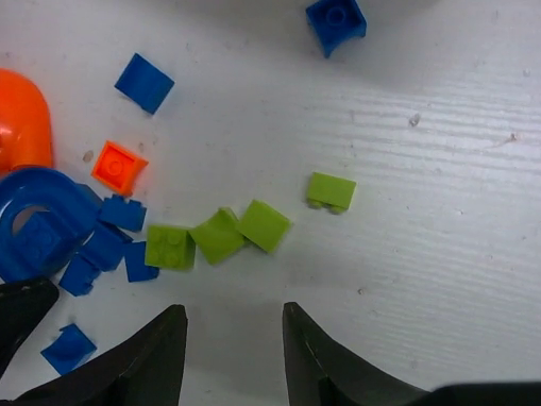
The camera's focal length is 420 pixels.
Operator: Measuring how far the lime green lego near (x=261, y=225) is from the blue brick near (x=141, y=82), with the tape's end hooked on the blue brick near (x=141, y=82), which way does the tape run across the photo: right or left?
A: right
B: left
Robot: A
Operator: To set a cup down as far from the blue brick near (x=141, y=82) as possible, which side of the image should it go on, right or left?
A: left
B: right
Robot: B
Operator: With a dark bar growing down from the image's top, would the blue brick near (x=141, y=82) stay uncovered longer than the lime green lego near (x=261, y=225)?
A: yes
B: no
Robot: B
